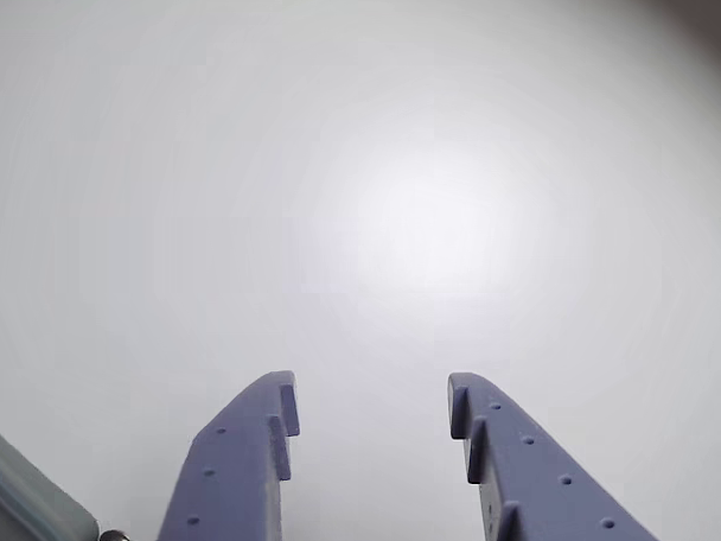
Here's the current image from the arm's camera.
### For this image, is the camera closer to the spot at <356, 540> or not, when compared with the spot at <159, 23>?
Yes

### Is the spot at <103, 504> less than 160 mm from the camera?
No

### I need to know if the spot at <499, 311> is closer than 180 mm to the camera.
No

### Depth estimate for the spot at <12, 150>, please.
The camera is 304 mm from the spot at <12, 150>.

